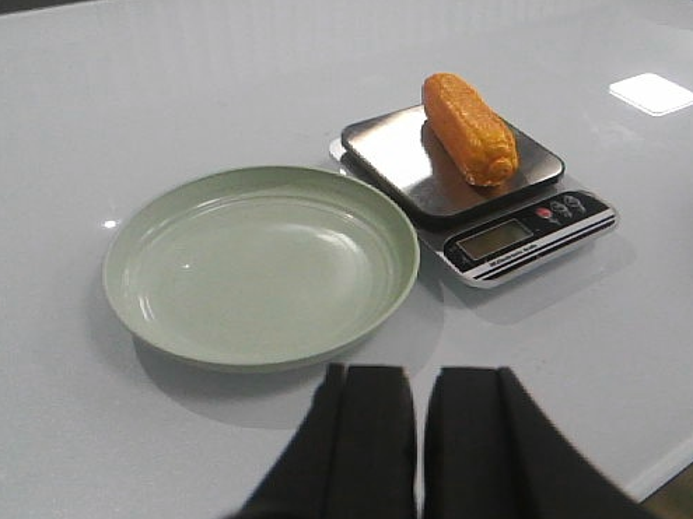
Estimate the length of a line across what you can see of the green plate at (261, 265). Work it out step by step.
Actual span ~ 19.1 cm
Edge pixels: (102, 268), (417, 268)
Span in the image = 417 - 102 = 315 px
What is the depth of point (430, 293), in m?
0.465
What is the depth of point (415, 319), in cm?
44.5
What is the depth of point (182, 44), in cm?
74.5
